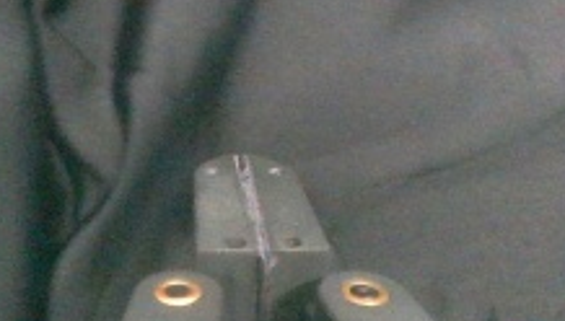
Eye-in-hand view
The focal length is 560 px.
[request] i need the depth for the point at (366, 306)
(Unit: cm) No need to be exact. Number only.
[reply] 7
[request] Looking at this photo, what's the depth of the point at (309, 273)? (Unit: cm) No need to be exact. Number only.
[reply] 8
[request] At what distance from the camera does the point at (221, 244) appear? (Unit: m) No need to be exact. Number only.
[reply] 0.09
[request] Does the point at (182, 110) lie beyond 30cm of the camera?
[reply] no
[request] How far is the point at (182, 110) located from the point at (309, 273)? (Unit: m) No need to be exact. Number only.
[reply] 0.07
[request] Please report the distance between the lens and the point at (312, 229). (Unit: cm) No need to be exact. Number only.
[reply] 9
